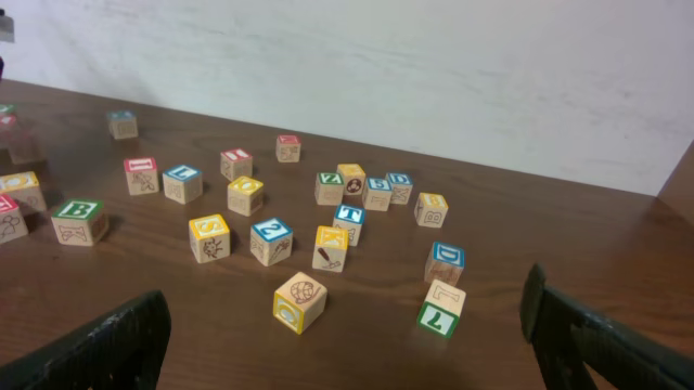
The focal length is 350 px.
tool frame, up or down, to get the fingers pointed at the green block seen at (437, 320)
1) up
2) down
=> 2
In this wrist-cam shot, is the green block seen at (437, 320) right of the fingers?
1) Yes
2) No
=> 1
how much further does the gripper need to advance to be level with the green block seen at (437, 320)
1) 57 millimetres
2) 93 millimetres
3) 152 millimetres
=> 3
